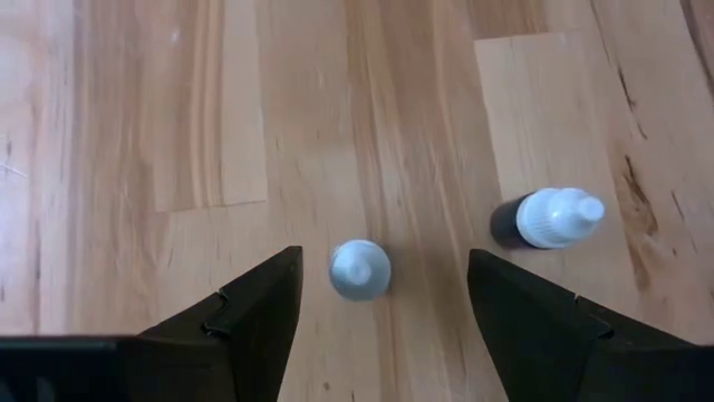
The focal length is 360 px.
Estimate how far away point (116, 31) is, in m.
0.15
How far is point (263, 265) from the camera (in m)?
0.09
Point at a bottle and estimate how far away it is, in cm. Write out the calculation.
Position in the image: (551, 218)
Opposite edges: (547, 188), (547, 248)
Size in pixels = 248 - 188 = 60 px
Physical size ≈ 1.7 cm
Distance = focal length · physical size / size in pixels = 360 · 1.7 / 60 = 10.2 cm
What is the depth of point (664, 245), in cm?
13.4
